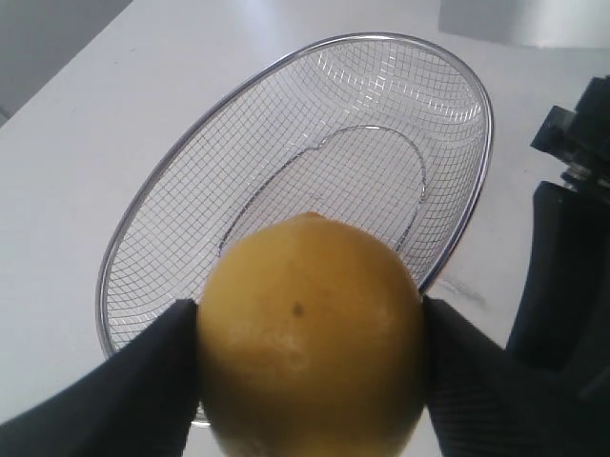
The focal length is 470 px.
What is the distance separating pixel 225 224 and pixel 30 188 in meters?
0.245

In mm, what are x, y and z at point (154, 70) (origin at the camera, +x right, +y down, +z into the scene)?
(-170, -156, 541)

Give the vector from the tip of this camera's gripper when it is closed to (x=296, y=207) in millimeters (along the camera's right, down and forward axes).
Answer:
(-7, -32, 254)

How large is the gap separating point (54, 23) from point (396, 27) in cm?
73.3

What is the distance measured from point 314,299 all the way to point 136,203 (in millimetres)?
276

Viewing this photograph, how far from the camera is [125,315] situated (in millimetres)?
307

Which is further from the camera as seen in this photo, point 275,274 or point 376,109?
point 376,109

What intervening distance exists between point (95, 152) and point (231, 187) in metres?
0.192

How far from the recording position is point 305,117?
0.400m

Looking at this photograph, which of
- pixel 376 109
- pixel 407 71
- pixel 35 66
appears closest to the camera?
pixel 407 71

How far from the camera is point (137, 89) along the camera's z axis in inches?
20.90

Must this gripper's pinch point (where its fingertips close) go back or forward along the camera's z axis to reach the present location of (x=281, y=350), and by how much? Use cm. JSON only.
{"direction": "back", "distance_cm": 2.6}

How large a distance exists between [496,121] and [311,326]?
32.7 centimetres

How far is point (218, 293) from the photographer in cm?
10.7

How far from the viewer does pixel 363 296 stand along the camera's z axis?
0.325ft

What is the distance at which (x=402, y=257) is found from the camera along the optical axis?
1.062 ft

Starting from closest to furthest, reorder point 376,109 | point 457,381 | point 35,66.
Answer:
point 457,381
point 376,109
point 35,66

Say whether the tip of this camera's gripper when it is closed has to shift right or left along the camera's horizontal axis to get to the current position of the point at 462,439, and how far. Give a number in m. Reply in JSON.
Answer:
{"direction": "right", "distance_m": 0.029}

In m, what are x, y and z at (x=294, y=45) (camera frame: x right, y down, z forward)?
(-0.010, -0.168, 0.488)

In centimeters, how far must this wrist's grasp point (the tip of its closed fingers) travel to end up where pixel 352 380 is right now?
2.7

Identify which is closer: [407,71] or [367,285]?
[367,285]

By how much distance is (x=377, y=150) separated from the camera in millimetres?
380

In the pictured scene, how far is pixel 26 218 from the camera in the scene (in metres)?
0.465

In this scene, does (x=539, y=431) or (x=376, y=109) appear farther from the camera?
(x=376, y=109)

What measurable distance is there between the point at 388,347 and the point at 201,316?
0.139 ft

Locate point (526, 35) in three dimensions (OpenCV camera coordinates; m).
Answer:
(0.192, -0.148, 0.408)

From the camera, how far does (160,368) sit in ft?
0.295
